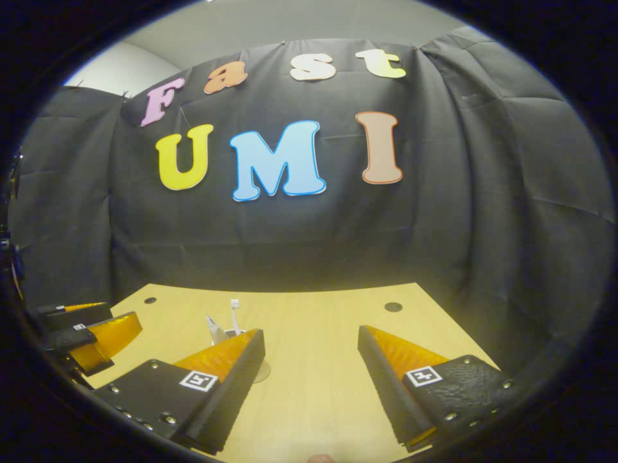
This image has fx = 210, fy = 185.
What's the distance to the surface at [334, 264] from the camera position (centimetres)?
It's 73.6 centimetres away.
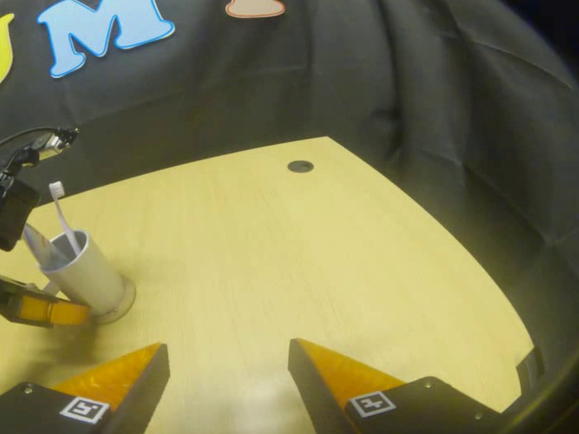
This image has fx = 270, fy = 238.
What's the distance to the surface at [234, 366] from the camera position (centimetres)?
It's 21.8 centimetres away.
